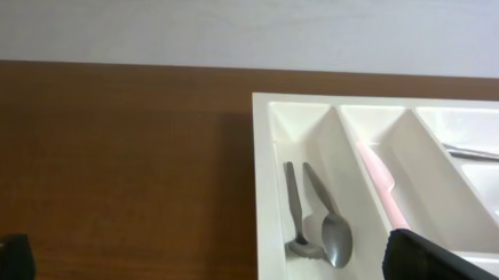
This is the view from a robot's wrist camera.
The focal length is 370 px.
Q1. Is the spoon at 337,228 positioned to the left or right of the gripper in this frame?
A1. right

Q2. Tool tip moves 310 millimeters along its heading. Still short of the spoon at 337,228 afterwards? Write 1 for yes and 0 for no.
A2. 0

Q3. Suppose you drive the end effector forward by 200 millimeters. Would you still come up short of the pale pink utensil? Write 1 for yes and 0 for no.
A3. 1

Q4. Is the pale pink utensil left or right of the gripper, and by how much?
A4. right: 175 millimeters

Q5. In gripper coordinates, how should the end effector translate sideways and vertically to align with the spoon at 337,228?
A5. right: 103 millimeters, then down: 142 millimeters

